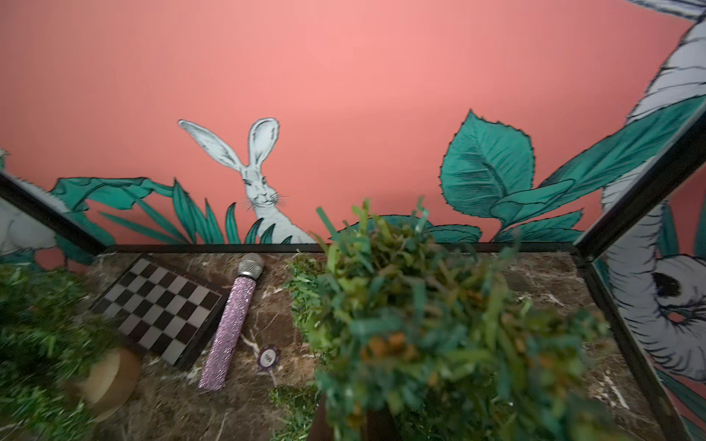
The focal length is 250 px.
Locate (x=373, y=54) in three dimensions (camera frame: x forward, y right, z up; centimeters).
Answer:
(31.8, 3.1, 20.7)

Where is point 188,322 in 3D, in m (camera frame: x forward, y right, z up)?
(0.471, -0.308, -0.171)

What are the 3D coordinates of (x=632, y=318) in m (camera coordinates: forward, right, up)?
(0.438, 0.504, -0.153)

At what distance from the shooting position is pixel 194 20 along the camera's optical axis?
12.05 inches

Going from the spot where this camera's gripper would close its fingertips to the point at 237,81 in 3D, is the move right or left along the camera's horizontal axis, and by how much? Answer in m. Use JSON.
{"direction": "left", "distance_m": 0.162}

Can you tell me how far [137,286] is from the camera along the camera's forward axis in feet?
1.760

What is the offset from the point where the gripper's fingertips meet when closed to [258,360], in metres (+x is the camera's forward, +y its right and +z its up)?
(0.346, -0.163, -0.172)

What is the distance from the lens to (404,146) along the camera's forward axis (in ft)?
1.335

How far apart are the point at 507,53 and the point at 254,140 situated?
0.381 m

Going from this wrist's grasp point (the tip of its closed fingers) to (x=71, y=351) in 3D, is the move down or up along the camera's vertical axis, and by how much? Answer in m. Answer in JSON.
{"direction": "down", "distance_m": 0.094}

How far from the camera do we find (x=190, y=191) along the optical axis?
51.7cm

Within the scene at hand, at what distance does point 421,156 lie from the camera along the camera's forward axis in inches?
16.46

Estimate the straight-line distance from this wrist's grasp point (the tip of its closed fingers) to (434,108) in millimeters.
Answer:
360

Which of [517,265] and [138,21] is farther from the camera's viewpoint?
[517,265]

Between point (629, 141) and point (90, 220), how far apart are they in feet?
3.575

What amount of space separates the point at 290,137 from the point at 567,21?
1.240ft

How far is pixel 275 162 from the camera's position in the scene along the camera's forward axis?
0.451 m

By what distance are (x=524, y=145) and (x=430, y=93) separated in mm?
177

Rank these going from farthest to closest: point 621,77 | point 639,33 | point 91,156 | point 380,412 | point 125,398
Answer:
1. point 91,156
2. point 125,398
3. point 621,77
4. point 639,33
5. point 380,412

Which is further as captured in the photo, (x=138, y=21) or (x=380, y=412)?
(x=138, y=21)

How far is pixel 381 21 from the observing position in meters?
0.293

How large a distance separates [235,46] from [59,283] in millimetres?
376

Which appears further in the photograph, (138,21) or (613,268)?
(613,268)

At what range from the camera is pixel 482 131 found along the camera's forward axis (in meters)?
0.378

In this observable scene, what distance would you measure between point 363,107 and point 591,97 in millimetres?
306

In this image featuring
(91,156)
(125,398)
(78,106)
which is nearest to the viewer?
(78,106)

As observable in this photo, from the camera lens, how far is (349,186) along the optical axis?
478 mm
